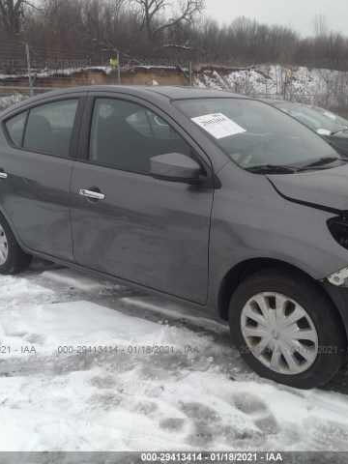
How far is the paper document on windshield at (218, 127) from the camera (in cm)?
301.6
